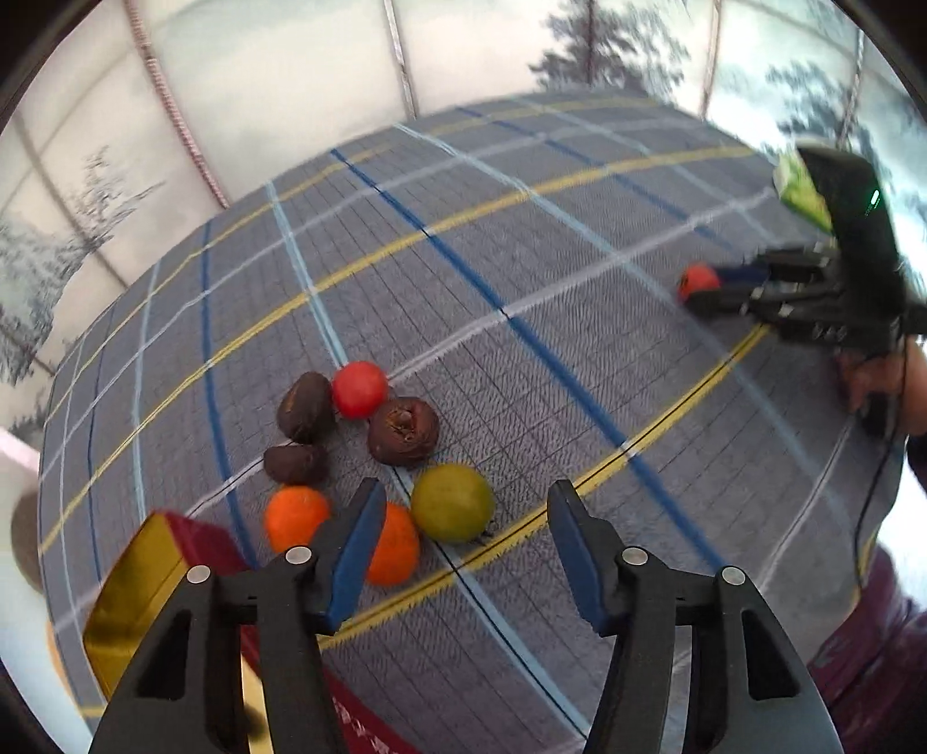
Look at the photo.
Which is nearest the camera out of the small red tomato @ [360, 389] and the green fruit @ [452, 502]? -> Going with the green fruit.
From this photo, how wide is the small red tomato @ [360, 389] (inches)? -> Best guess: 1.3 in.
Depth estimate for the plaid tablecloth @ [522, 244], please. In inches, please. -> The camera is 9.8 in from the plaid tablecloth @ [522, 244].
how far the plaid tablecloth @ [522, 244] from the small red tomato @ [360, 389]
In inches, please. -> Straight line: 6.4 in.
